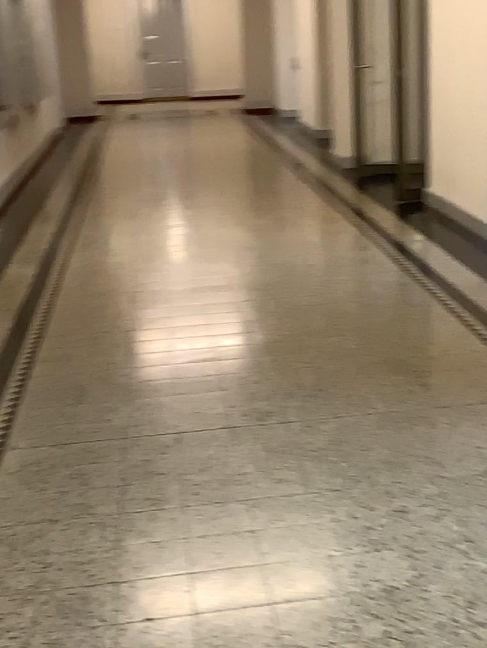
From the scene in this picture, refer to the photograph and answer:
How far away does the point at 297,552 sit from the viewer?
9.56ft

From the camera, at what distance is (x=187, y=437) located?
3.76 metres

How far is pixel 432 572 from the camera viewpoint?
2.76 m

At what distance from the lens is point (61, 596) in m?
2.77

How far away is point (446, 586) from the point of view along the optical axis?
2.69 meters

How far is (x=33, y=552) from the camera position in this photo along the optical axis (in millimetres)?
3006

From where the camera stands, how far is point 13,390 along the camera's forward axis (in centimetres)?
434

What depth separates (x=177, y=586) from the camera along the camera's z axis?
110 inches

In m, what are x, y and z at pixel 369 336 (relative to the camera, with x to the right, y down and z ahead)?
(0.59, 0.06, 4.79)

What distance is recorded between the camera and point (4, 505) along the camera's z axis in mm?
3313
